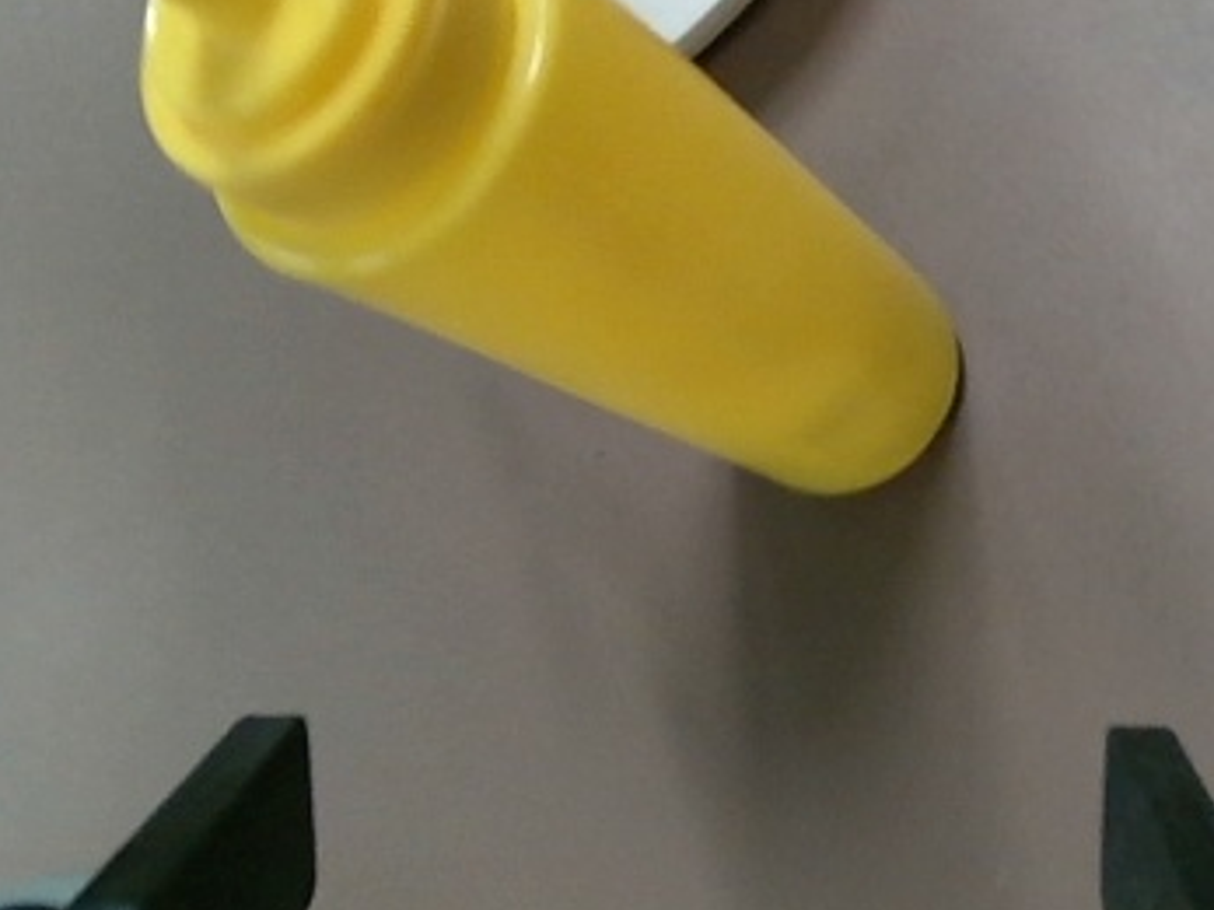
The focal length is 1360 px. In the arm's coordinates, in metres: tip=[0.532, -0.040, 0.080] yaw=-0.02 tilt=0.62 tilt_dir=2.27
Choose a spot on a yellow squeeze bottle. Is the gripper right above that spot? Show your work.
Yellow squeeze bottle: at (425, 117)
Spot straight below the gripper: (948, 747)
Offset right in the picture: about -0.001 m
Offset up in the picture: about 0.061 m
Picture right, in the arm's axes = (cos(yaw), sin(yaw)) = (cos(-0.02), sin(-0.02)) = (1.000, -0.020)
Picture up, in the arm's axes = (-sin(yaw), cos(yaw)) = (0.020, 1.000)
Move = offset right * picture right + offset up * picture up = -0.001 * (1.000, -0.020) + 0.061 * (0.020, 1.000) = (0.000, 0.061) m
Target = tip + move = (0.532, -0.040) + (0.000, 0.061) = (0.532, 0.021) m
Distance to move = sqrt(0.000^2 + 0.061^2) = 0.061 m
Lined up (within 0.02 m)? 0.061 >= 0.02, so no
